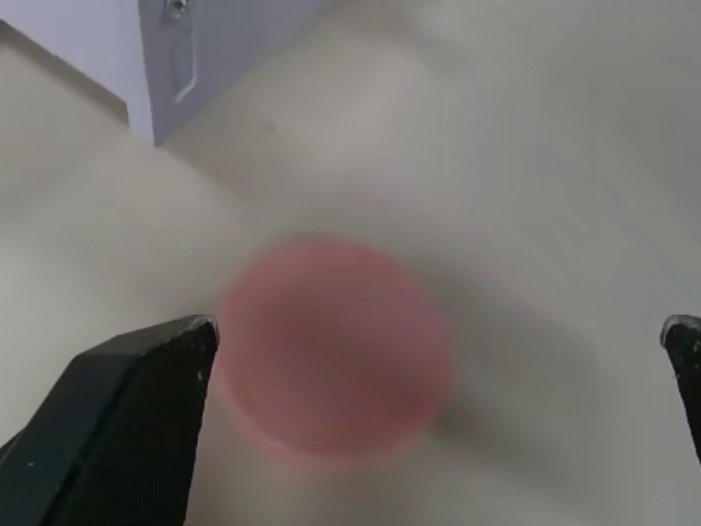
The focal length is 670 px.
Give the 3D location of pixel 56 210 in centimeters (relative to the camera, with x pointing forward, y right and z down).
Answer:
(16.7, -7.2, -1.3)

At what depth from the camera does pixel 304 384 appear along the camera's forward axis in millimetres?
139

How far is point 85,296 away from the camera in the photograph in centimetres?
15.6

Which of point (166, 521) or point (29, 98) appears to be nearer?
point (166, 521)

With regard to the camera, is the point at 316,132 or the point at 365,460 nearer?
the point at 365,460

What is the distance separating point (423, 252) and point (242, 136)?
0.060 metres

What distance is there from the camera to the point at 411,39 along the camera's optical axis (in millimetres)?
214

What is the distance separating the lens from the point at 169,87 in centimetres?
13.0

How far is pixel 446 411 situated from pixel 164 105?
0.089 metres

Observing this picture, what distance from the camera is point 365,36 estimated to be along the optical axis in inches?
8.34

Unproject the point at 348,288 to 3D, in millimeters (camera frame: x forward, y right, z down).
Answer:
(153, 0, 6)

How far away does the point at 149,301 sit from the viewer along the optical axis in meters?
0.158

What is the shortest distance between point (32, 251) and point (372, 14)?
0.126m

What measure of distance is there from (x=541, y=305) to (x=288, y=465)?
0.251 ft

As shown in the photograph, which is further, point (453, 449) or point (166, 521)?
point (453, 449)

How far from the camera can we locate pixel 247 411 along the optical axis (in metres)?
0.141

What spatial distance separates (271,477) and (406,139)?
103 millimetres

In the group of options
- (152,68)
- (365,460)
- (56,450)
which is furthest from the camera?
(365,460)

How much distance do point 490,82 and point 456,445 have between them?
0.119 meters

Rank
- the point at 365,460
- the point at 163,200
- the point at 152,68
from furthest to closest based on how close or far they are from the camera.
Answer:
the point at 163,200 > the point at 365,460 > the point at 152,68

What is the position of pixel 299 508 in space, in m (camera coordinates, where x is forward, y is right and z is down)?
(0.137, -0.010, 0.051)

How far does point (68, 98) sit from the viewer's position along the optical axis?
18.3 cm

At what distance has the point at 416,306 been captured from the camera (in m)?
0.159
